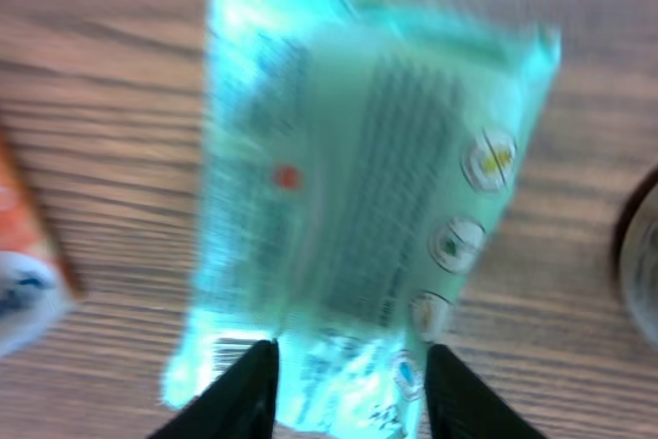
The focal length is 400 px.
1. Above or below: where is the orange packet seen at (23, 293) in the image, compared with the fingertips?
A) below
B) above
B
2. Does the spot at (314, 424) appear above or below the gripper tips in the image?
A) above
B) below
B
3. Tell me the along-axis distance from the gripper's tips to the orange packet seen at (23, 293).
2.1 centimeters.
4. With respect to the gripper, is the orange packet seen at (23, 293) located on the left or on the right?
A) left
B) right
A
